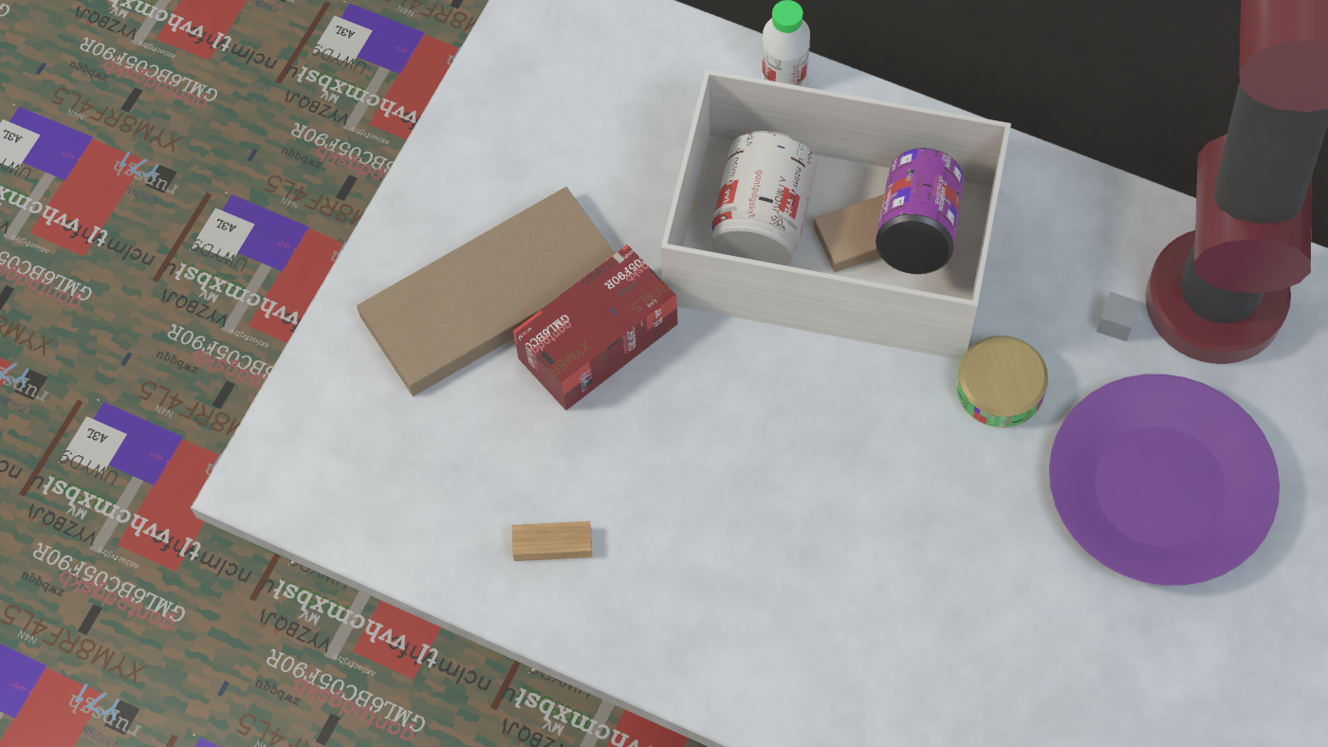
### Is the can located at (1002, 381) more than 0.2 meters in width? True or false?
False

### Would you mind estimating how wide the jar is?
0.09 meters

### How far into the scene is the can located at (1002, 381), counting from the camera?
2.21 meters

### Please tell me the depth of the block located at (551, 540) as seen from the camera.
2.17 meters

